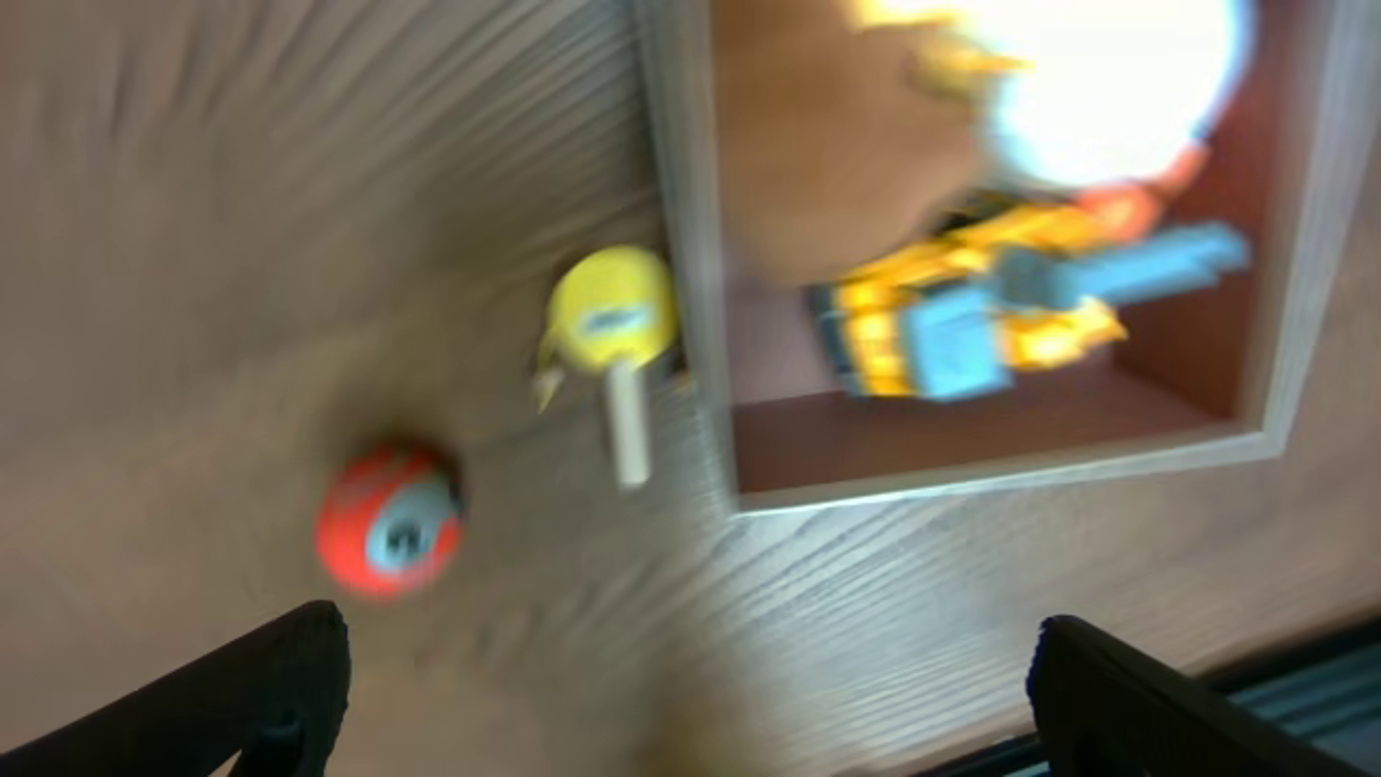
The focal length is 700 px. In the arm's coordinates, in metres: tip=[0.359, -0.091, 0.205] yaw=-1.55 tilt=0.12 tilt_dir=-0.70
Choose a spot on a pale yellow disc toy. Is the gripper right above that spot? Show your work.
Pale yellow disc toy: pixel (611, 311)
Where the gripper would land: (654, 291)
Gap right in the image: about -0.017 m
Gap up in the image: about -0.009 m
Image right, in the arm's axes = (cos(yaw), sin(yaw)) = (cos(-1.55), sin(-1.55)) = (0.021, -1.000)
Image up, in the arm's axes = (-sin(yaw), cos(yaw)) = (1.000, 0.021)
Move = gap right * image right + gap up * image up = -0.017 * (0.021, -1.000) + (-0.009) * (1.000, 0.021) = (-0.009, 0.017) m
New position = tip + move = (0.359, -0.091) + (-0.009, 0.017) = (0.350, -0.074) m
Length of the move = sqrt((-0.009)^2 + 0.017^2) = 0.019 m
Lined up (within 0.02 m)? 0.019 < 0.02, so yes
